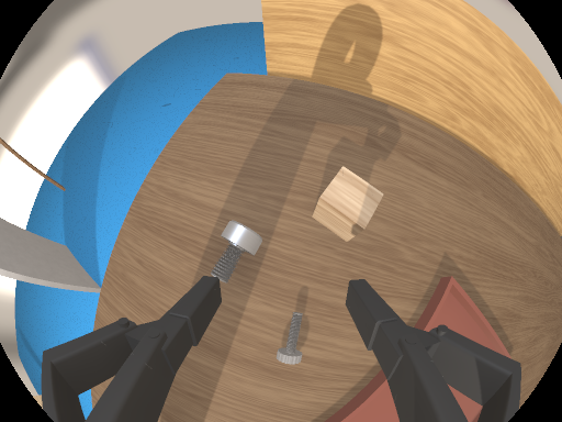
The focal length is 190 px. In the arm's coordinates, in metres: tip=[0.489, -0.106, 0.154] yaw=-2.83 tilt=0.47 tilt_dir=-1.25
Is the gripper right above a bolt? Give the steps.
Bolt: pixel (292, 342)
Where the gripper would land: (284, 290)
Offset right in the image ~ 0.007 m
Offset up in the image ~ -0.040 m
Image right, in the arm's axes = (cos(yaw), sin(yaw)) = (cos(-2.83), sin(-2.83)) = (-0.952, -0.307)
Image up, in the arm's axes = (-sin(yaw), cos(yaw)) = (0.307, -0.952)
Move = offset right * image right + offset up * image up = 0.007 * (-0.952, -0.307) + (-0.040) * (0.307, -0.952) = (-0.019, 0.036) m
New position = tip + move = (0.489, -0.106) + (-0.019, 0.036) = (0.470, -0.070) m
Length of the move = sqrt((-0.019)**2 + 0.036**2) = 0.041 m
Lined up (within 0.02 m)? 0.041 >= 0.02, so no
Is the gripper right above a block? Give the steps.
Block: pixel (347, 204)
Where the gripper would land: (284, 290)
Offset right in the image ~ 0.043 m
Offset up in the image ~ 0.058 m
Image right, in the arm's axes = (cos(yaw), sin(yaw)) = (cos(-2.83), sin(-2.83)) = (-0.952, -0.307)
Image up, in the arm's axes = (-sin(yaw), cos(yaw)) = (0.307, -0.952)
Move = offset right * image right + offset up * image up = 0.043 * (-0.952, -0.307) + 0.058 * (0.307, -0.952) = (-0.023, -0.068) m
New position = tip + move = (0.489, -0.106) + (-0.023, -0.068) = (0.466, -0.174) m
Length of the move = sqrt((-0.023)**2 + (-0.068)**2) = 0.072 m
Lined up (within 0.02 m)? 0.072 >= 0.02, so no
